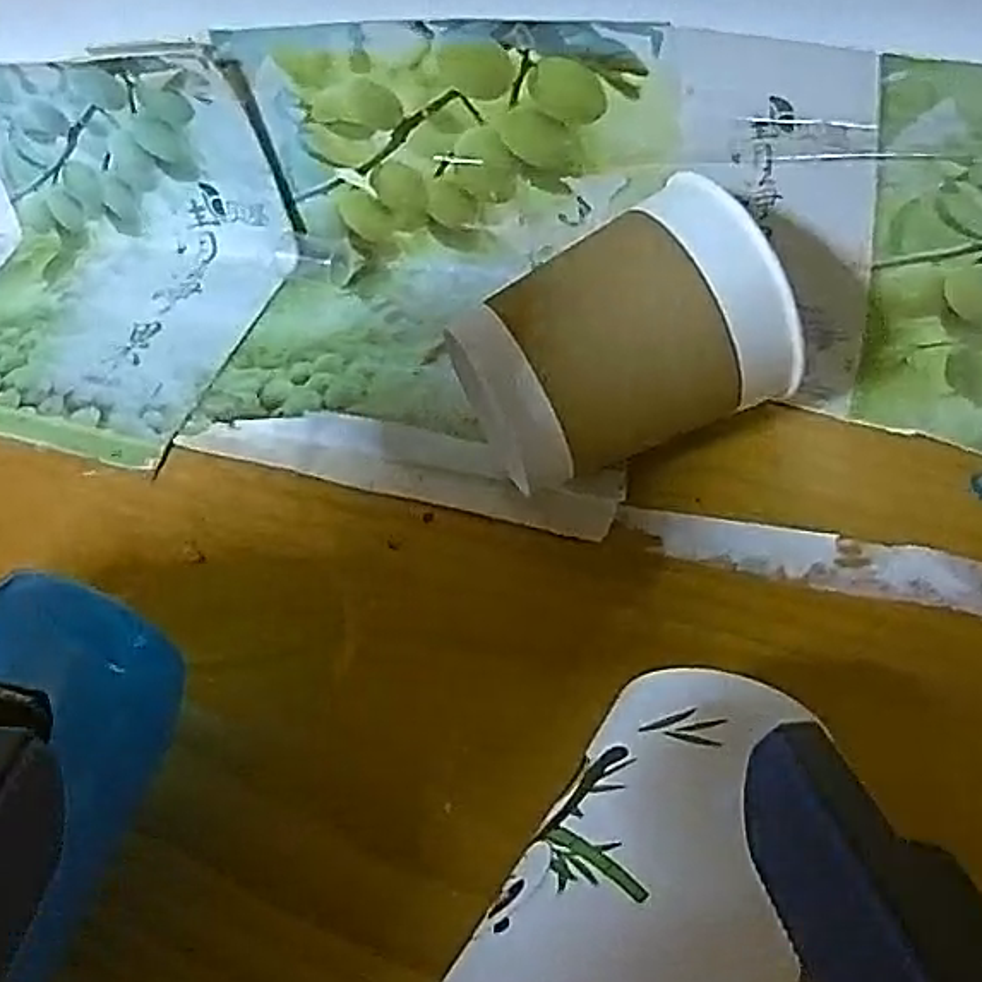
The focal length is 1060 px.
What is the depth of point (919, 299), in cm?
29.6
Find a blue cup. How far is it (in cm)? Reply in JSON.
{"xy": [112, 672], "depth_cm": 24.6}
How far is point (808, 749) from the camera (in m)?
0.103
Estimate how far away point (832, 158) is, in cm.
27.2
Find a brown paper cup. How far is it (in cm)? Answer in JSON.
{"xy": [664, 324], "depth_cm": 26.1}
